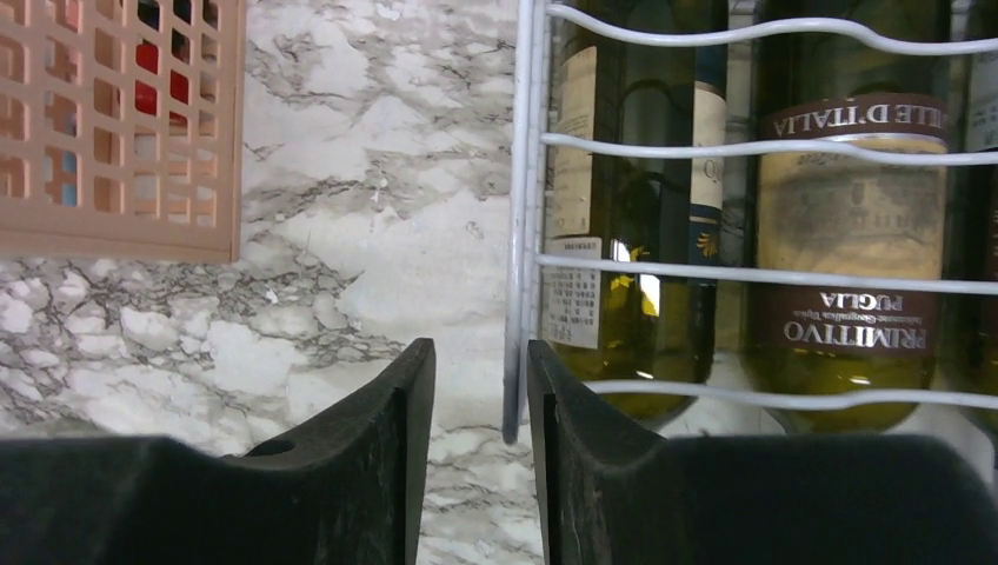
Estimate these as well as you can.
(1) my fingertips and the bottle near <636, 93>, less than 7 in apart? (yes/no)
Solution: yes
